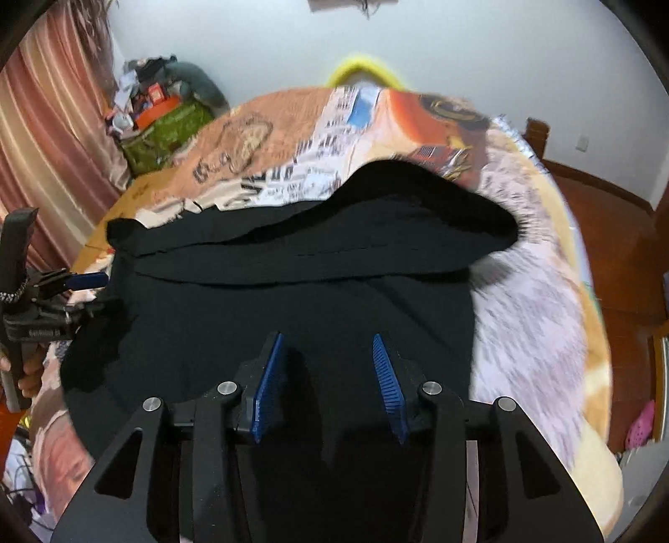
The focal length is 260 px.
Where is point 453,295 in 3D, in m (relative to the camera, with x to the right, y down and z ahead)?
(0.075, 0.011, 0.140)

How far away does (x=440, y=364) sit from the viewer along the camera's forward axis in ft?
0.392

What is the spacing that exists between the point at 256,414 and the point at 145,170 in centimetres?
186.5

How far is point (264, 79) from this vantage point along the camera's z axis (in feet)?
3.594

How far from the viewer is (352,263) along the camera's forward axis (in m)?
0.154

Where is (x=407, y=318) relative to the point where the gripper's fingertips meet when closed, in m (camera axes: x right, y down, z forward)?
(0.042, -0.014, 0.004)

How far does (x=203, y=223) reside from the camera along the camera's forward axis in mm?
218

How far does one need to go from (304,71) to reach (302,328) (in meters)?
1.413

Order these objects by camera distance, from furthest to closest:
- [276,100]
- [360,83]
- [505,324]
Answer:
[360,83], [276,100], [505,324]

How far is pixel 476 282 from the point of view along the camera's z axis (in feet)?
0.489

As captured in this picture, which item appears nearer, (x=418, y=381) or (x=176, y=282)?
(x=418, y=381)

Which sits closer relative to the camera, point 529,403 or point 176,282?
point 529,403

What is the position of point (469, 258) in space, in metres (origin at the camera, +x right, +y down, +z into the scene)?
(0.083, -0.011, 0.135)

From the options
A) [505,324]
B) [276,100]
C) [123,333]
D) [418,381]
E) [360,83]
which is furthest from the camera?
[360,83]

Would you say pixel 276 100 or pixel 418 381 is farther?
pixel 276 100

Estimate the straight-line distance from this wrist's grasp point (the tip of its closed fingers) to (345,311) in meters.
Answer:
0.023

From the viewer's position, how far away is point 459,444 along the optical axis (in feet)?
0.162

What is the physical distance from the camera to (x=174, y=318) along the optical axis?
17.4 cm

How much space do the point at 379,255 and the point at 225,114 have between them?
2.219 feet

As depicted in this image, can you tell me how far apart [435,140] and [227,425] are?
1.417ft

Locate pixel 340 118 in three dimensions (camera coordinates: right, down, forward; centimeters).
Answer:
(2.5, -31.5, 44.0)

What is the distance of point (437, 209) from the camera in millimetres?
148

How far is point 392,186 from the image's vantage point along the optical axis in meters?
0.157

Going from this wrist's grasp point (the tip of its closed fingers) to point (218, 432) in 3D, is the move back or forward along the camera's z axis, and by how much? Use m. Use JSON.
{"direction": "back", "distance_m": 0.074}

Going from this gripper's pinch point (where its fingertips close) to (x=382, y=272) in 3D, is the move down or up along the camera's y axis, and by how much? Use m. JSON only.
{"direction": "up", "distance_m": 0.039}

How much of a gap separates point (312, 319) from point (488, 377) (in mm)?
105

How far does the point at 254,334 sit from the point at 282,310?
22mm
